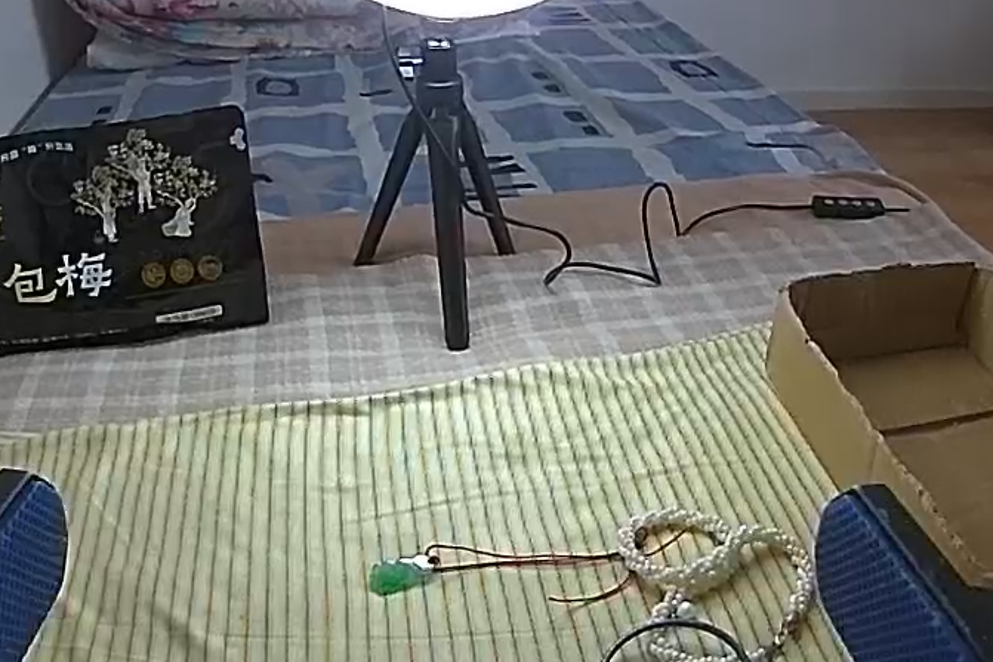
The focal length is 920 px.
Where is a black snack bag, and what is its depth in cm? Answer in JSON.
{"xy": [120, 230], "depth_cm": 59.0}
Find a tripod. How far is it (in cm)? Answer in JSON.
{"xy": [441, 122], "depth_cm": 61.3}
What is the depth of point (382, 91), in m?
1.160
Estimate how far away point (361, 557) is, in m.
0.429
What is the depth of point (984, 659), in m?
0.069
